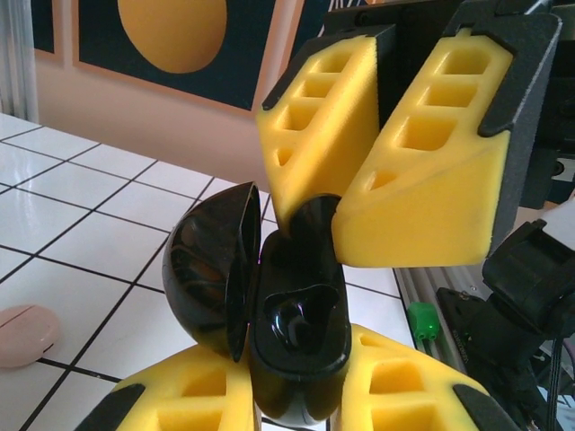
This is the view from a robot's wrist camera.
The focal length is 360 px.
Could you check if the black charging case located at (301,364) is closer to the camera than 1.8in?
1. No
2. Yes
1. No
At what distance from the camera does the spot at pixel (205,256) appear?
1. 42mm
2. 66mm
2. 66mm
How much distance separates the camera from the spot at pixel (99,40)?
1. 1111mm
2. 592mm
2. 592mm
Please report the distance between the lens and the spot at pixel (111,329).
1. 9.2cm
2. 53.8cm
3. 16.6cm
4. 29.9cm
4. 29.9cm
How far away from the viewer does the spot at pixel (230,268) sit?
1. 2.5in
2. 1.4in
1. 2.5in
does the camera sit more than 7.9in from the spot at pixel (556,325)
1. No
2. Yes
2. Yes
